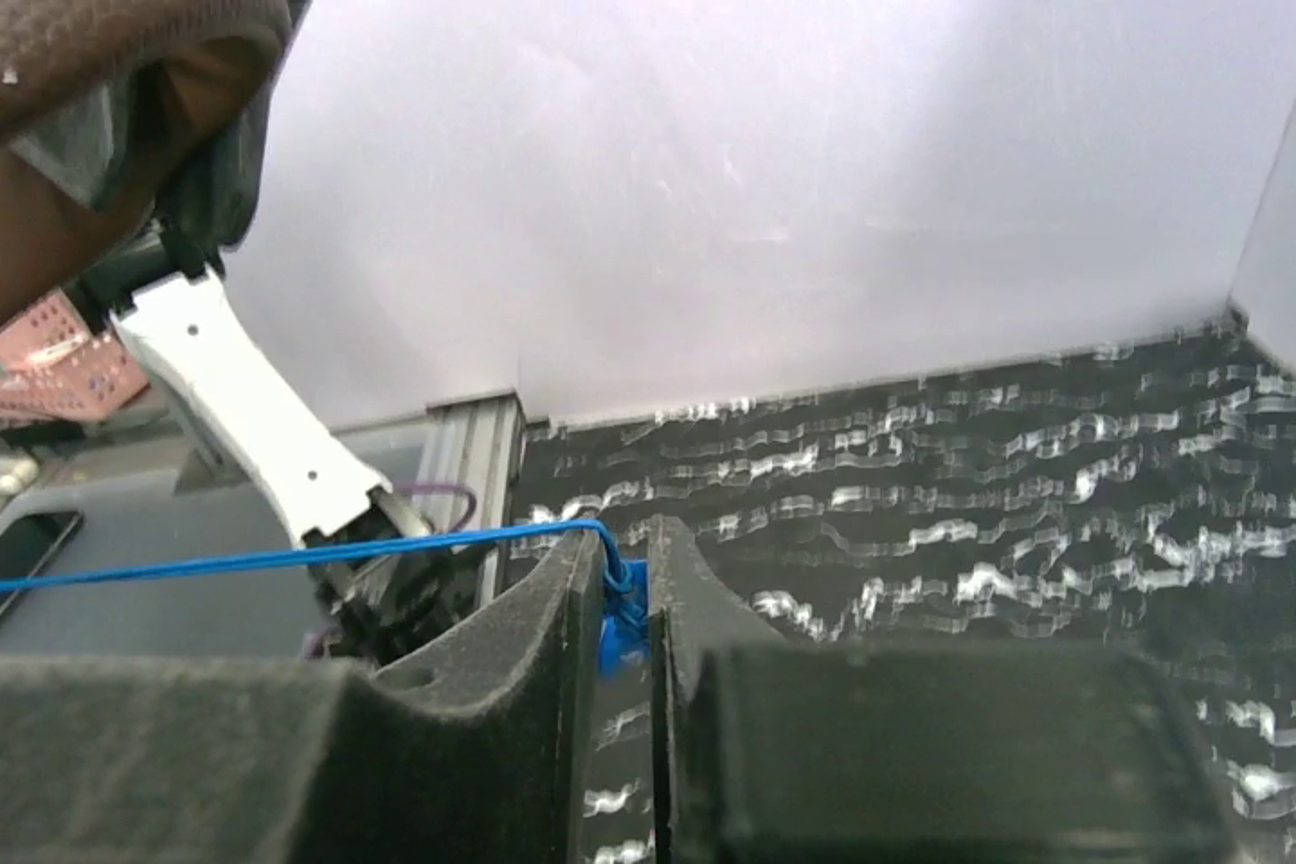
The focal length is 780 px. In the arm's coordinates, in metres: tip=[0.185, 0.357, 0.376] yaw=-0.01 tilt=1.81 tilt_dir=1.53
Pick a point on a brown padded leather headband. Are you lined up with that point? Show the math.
Brown padded leather headband: at (4, 58)
Going straight down, the gripper lands: below the picture
Error right in the picture ~ -0.066 m
Error up in the picture ~ -0.001 m
Picture right, in the arm's axes = (cos(yaw), sin(yaw)) = (cos(-0.01), sin(-0.01)) = (1.000, -0.010)
Picture up, in the arm's axes = (-sin(yaw), cos(yaw)) = (0.010, 1.000)
Move = error right * picture right + error up * picture up = -0.066 * (1.000, -0.010) + (-0.001) * (0.010, 1.000) = (-0.066, 0.000) m
Target = tip + move = (0.185, 0.357) + (-0.066, 0.000) = (0.119, 0.357) m
Length of the move = sqrt((-0.066)**2 + 0.000**2) = 0.066 m
Lined up (within 0.02 m)? 0.066 >= 0.02, so no
